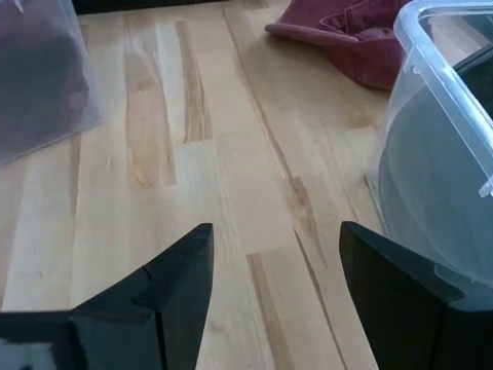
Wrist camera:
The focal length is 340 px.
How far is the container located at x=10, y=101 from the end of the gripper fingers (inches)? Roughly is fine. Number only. 11
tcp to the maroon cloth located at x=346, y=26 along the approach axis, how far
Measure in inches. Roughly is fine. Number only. 15
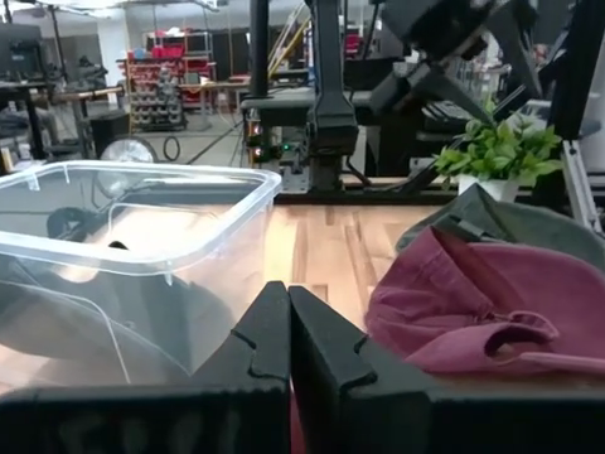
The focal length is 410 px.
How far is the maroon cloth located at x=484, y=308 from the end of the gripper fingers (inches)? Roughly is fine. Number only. 12
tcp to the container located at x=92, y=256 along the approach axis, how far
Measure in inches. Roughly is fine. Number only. 4
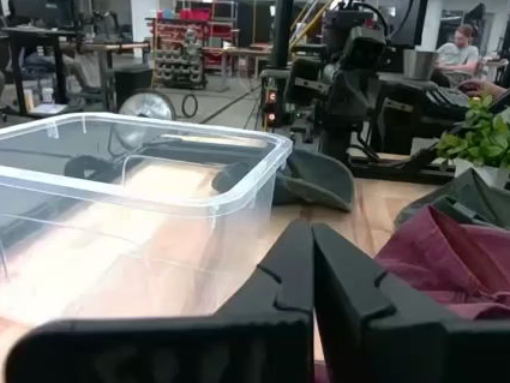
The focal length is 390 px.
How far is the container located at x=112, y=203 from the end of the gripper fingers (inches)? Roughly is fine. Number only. 6
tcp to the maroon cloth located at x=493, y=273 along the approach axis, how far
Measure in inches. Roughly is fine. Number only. 9
